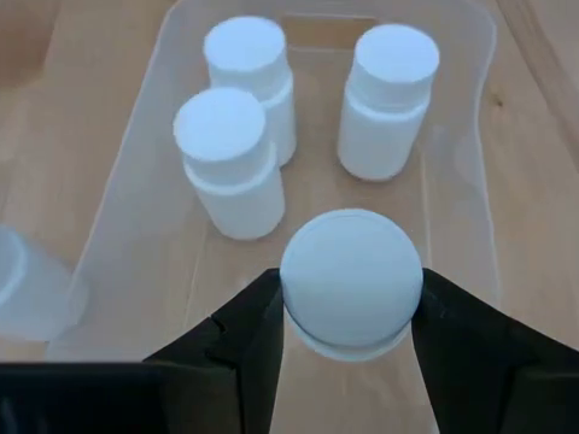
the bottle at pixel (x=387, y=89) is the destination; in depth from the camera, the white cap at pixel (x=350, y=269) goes farther
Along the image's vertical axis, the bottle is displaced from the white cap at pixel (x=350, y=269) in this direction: up.
